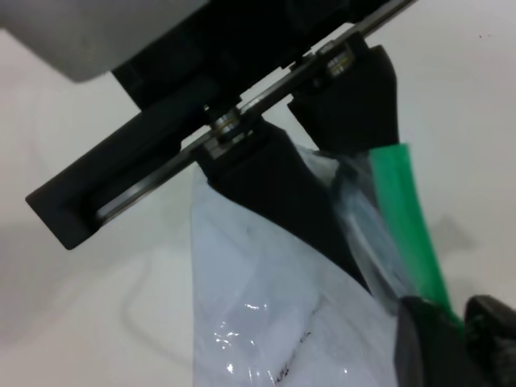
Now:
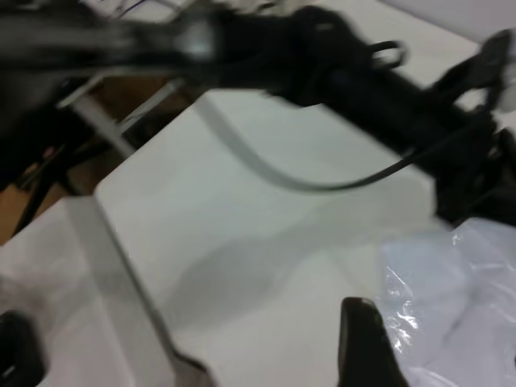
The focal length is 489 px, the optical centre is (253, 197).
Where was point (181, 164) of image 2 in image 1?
out of view
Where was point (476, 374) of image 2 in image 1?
out of view
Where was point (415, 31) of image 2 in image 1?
out of view
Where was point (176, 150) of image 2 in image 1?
out of view
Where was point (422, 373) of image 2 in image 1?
out of view
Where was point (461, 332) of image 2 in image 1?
[337, 346]
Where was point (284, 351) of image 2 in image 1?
[65, 369]
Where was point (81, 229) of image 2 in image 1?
out of view
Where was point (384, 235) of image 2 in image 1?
hidden
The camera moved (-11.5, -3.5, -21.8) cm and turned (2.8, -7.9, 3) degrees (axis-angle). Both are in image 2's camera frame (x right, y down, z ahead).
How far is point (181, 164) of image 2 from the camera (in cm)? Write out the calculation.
Same point in image 1: out of view, so can't triangulate
Estimated depth ≈ 83.0 cm
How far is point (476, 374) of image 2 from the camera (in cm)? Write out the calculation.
Same point in image 1: out of view, so can't triangulate
Estimated depth ≈ 48.8 cm
